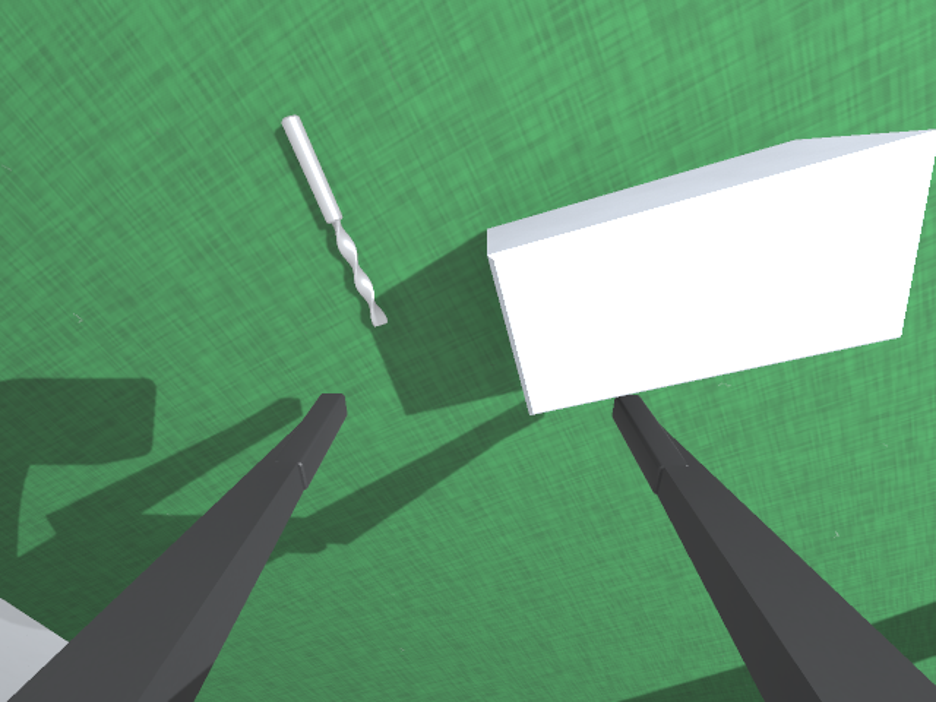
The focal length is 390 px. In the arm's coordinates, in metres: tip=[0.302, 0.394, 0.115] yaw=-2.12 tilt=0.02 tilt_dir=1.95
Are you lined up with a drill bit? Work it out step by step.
Drill bit: at (331, 209)
Where the gripper would land: (479, 368)
Offset right in the image ≈ -0.055 m
Offset up in the image ≈ 0.067 m
Image right, in the arm's axes = (cos(yaw), sin(yaw)) = (cos(-2.12), sin(-2.12)) = (-0.522, -0.853)
Image up, in the arm's axes = (-sin(yaw), cos(yaw)) = (0.853, -0.522)
Move = offset right × image right + offset up × image up = -0.055 × (-0.522, -0.853) + 0.067 × (0.853, -0.522) = (0.086, 0.012) m
New position = tip + move = (0.302, 0.394) + (0.086, 0.012) = (0.388, 0.406) m
Distance to move = √(0.086² + 0.012²) = 0.087 m
Lined up (within 0.02 m)? 0.087 ≥ 0.02, so no
